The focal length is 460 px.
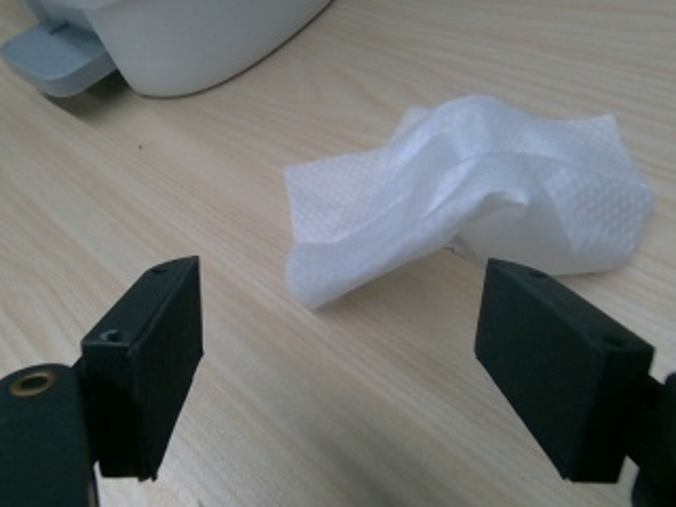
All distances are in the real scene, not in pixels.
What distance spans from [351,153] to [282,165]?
0.031 m

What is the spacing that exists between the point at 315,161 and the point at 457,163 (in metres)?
0.080

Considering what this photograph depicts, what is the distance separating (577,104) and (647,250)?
0.251 ft

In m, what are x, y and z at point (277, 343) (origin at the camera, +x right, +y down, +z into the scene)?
(-0.021, 0.031, 0.157)

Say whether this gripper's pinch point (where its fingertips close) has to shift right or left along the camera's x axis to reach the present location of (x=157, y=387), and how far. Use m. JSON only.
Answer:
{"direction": "left", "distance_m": 0.025}

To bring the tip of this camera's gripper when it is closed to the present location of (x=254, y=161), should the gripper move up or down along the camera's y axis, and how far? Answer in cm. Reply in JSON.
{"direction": "up", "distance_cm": 4.9}

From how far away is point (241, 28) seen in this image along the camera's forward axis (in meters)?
0.228

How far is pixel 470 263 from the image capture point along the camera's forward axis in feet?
0.550

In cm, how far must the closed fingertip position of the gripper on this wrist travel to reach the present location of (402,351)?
5.2

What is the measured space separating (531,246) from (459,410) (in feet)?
0.176

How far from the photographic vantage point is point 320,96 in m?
0.229

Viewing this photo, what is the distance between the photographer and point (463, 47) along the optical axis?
0.239 metres

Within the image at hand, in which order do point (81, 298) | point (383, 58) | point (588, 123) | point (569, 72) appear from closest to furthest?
point (81, 298), point (588, 123), point (569, 72), point (383, 58)

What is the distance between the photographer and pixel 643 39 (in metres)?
0.228

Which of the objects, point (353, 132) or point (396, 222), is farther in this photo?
point (353, 132)

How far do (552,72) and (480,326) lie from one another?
6.66 inches

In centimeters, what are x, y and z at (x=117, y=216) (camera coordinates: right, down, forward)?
(-9.8, -1.7, 19.6)

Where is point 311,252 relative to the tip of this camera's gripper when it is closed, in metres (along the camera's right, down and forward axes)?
(-0.008, -0.007, 0.048)

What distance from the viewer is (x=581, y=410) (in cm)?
7.3

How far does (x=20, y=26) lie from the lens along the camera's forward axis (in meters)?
0.304

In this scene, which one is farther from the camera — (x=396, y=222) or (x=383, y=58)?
(x=383, y=58)

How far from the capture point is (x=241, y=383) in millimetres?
150

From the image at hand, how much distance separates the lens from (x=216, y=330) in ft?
0.529

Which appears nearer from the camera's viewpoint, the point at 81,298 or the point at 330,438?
the point at 330,438

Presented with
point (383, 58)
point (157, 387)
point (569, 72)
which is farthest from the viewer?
point (383, 58)

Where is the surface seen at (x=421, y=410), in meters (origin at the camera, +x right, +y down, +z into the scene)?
(0.025, 0.048, 0.141)
